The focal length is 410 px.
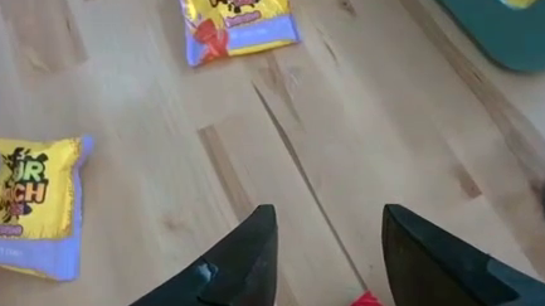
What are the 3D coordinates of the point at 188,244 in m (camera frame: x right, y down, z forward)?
(-0.045, 0.050, 0.225)

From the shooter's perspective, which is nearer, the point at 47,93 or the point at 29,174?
the point at 29,174

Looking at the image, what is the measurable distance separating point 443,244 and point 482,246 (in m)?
0.161

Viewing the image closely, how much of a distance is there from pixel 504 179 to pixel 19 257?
26.4 centimetres

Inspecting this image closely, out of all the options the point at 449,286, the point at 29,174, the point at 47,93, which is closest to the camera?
the point at 449,286

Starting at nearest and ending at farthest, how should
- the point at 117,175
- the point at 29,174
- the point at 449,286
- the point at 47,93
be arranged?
the point at 449,286
the point at 29,174
the point at 117,175
the point at 47,93

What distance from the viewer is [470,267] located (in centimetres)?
6.9

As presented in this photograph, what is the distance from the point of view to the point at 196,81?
264 millimetres

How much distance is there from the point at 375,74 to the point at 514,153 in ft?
0.314

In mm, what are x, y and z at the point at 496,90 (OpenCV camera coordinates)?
(142, -40, 248)

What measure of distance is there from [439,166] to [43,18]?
278 mm

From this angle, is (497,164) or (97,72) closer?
(497,164)

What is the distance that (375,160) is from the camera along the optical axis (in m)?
0.236

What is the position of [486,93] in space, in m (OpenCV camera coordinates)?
(0.135, -0.037, 0.248)

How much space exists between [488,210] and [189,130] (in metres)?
0.180

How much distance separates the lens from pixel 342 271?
21.4 centimetres

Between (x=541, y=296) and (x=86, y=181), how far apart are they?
236mm

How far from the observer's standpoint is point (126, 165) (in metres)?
0.245

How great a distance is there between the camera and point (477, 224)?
219 millimetres

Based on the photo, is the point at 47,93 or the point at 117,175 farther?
the point at 47,93

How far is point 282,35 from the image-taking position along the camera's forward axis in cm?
26.8

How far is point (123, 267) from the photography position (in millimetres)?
223

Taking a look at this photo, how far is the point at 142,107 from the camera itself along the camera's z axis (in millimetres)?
259
